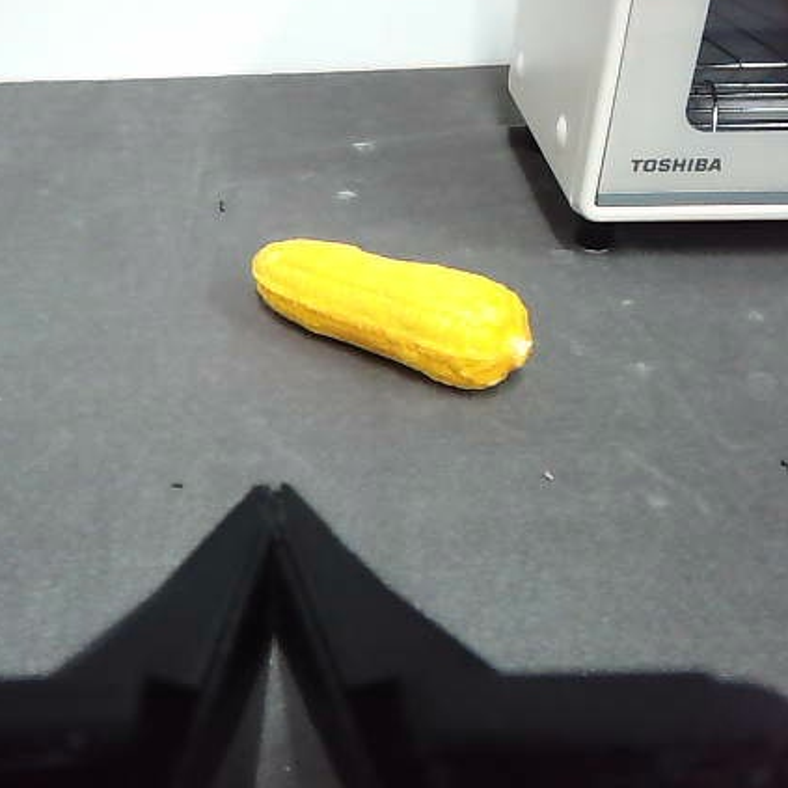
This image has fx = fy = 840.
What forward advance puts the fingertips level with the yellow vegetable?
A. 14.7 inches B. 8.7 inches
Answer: B.
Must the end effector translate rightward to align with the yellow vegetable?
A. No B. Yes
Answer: B.
